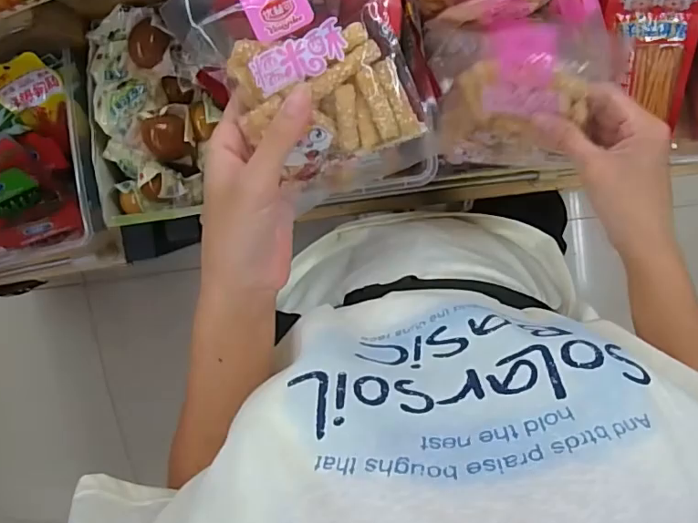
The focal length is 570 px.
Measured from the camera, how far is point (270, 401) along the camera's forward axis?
0.277 m

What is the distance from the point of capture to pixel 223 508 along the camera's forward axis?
0.235 m

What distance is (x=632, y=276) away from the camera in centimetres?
35.8

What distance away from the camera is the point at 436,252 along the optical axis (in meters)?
0.443

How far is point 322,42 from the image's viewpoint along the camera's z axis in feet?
0.984

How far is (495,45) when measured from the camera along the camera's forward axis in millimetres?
328

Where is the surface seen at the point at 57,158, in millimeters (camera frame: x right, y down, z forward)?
(-286, -95, 487)

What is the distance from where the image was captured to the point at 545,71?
321 mm

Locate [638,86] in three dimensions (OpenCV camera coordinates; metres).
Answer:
(0.266, -0.166, 0.458)

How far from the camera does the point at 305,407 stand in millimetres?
263

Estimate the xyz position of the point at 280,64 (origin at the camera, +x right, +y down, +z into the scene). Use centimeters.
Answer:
(-4.0, -10.8, 29.8)

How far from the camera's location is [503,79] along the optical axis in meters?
0.343

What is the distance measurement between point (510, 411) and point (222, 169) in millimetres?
206
